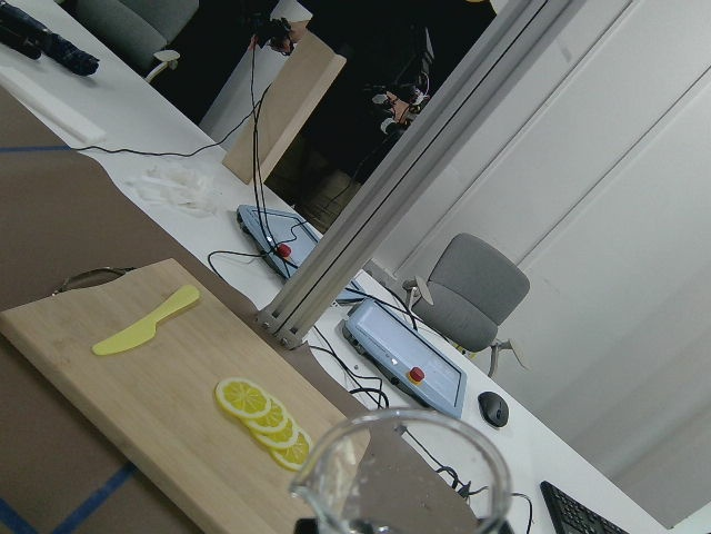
> Looking at this photo, is the spot at (x=502, y=174) farther from the camera than the spot at (x=169, y=240)? Reply YES or NO.
YES
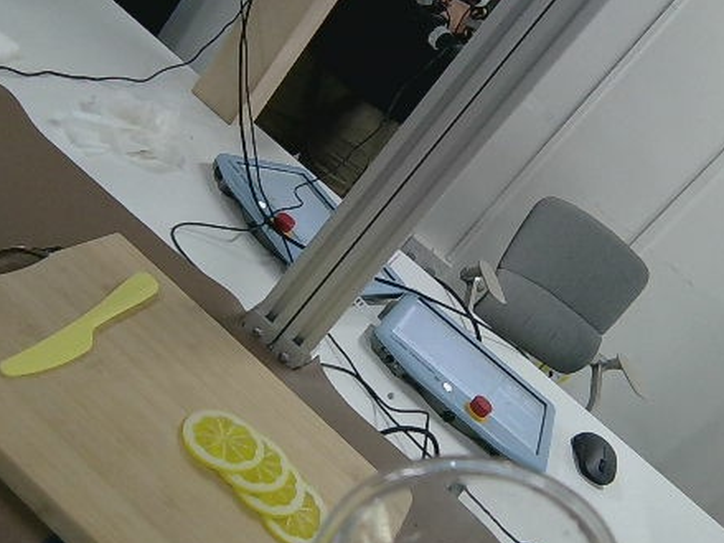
> Looking at this photo, is the spot at (x=129, y=418) farther from the camera than the spot at (x=668, y=375)? Reply YES or NO.
NO
